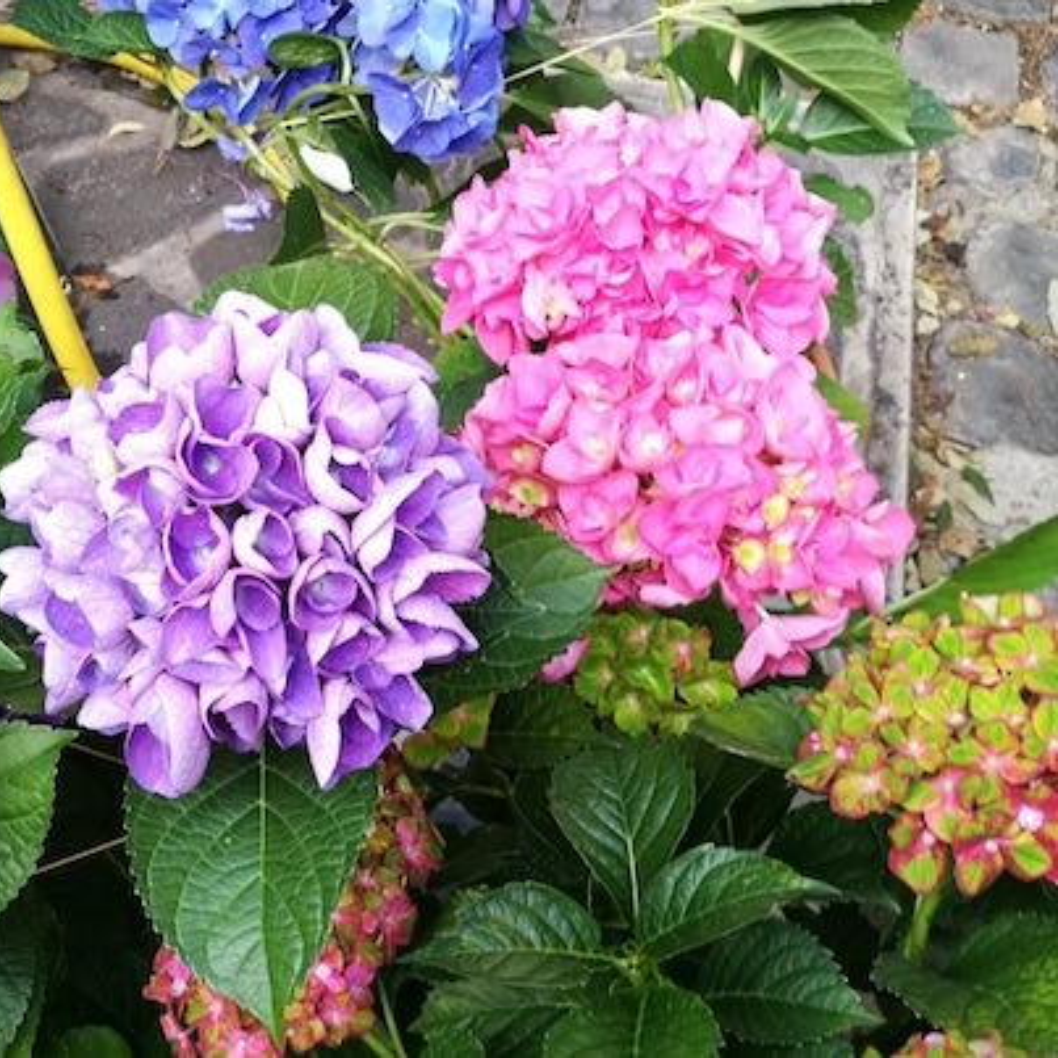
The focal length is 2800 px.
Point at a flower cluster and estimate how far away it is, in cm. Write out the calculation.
Location: (245, 542)
Edges: (45, 678), (434, 416)
Size in pixels = sqrt((434 - 45)^2 + (678 - 416)^2) = 469 px
Physical size ≈ 14.4 cm
Depth = focal length * physical size / size in pixels = 2800 * 14.4 / 469 = 86.0 cm
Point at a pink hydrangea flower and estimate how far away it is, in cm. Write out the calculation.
Location: (694, 481)
Edges: (494, 381), (883, 576)
Size in pixels = sqrt((883 - 494)^2 + (576 - 381)^2) = 435 px
Physical size ≈ 15.2 cm
Depth = focal length * physical size / size in pixels = 2800 * 15.2 / 435 = 97.8 cm
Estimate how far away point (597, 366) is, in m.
0.993
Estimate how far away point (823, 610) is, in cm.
100.6
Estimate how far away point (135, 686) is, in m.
0.864
